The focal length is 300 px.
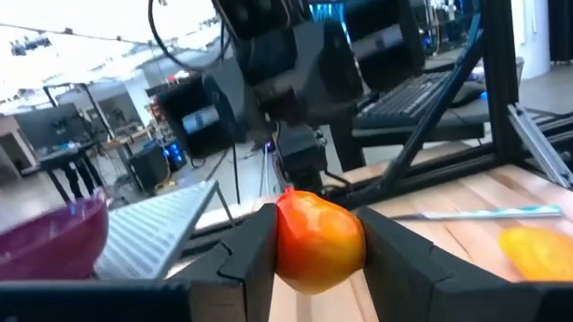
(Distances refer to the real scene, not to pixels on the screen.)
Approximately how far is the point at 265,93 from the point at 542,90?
4160mm

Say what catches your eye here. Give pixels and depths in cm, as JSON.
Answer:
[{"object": "small orange-red fruit", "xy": [317, 239], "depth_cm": 8.8}]

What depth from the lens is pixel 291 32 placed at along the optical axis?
0.21m

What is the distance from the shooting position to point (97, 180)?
3980 mm

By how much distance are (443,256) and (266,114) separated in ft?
0.59

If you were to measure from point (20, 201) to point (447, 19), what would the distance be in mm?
6293

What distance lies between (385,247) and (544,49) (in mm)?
5198

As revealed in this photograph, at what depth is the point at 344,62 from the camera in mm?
191

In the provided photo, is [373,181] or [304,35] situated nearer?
[304,35]

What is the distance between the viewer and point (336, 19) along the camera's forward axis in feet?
0.60

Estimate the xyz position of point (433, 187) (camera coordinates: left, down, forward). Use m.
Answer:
(-0.265, 0.047, 0.538)

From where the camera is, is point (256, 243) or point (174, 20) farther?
point (174, 20)

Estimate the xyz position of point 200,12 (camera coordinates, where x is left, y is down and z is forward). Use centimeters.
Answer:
(119.2, -204.9, 419.5)

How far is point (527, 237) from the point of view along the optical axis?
307mm

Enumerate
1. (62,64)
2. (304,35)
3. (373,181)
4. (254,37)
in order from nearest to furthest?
(304,35), (254,37), (373,181), (62,64)

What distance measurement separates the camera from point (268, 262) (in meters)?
0.08

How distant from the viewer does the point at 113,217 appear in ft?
1.70

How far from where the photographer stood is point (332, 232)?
0.09 m
